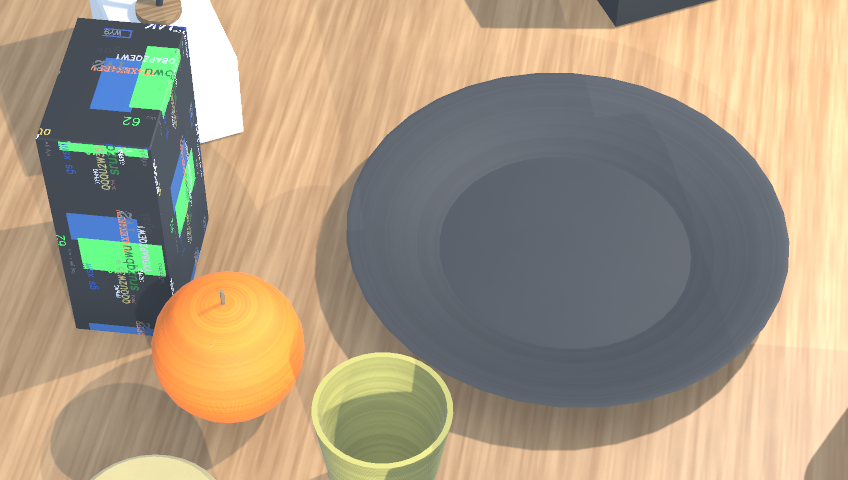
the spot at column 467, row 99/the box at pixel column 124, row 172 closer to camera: The box at pixel column 124, row 172.
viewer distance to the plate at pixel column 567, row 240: 109.8 centimetres.
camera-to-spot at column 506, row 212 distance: 111.3 centimetres.
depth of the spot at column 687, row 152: 113.3 centimetres.
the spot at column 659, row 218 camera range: 111.1 centimetres.
